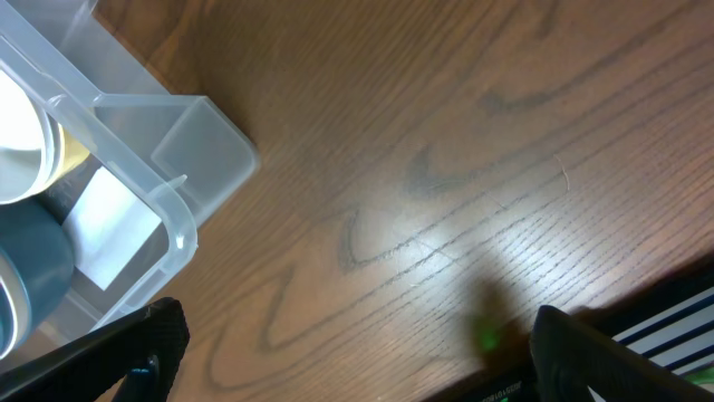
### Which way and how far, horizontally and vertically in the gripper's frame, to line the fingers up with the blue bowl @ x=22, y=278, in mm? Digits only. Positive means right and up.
-260, -101

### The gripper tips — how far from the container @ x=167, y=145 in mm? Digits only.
266

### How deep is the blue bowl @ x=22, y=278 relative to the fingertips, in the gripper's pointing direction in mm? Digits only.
156

